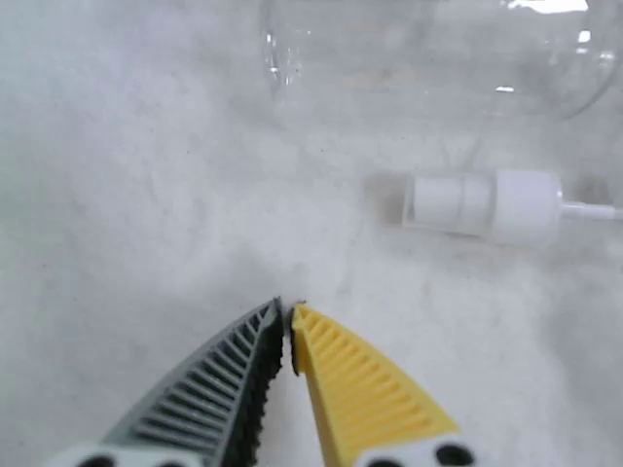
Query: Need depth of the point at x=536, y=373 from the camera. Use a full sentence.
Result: The range from the camera to the point at x=536, y=373 is 5.7 inches.
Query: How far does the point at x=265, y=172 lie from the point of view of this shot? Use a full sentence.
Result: The point at x=265, y=172 sits 6.3 inches from the camera.
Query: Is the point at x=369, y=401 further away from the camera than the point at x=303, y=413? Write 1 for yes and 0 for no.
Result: 0
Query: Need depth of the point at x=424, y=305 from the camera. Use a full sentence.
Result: The camera sees the point at x=424, y=305 at a depth of 5.9 inches.
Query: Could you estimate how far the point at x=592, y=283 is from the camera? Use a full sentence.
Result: As far as I can tell, the point at x=592, y=283 is 5.8 inches from the camera.
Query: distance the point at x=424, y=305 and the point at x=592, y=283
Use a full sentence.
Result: The 3D distance between the point at x=424, y=305 and the point at x=592, y=283 comes to 2.2 inches.
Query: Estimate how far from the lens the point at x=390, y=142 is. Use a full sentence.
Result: From the lens, the point at x=390, y=142 is about 6.3 inches away.
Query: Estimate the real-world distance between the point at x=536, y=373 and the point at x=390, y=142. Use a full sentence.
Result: As the crow flies, the point at x=536, y=373 to the point at x=390, y=142 is 3.6 inches.
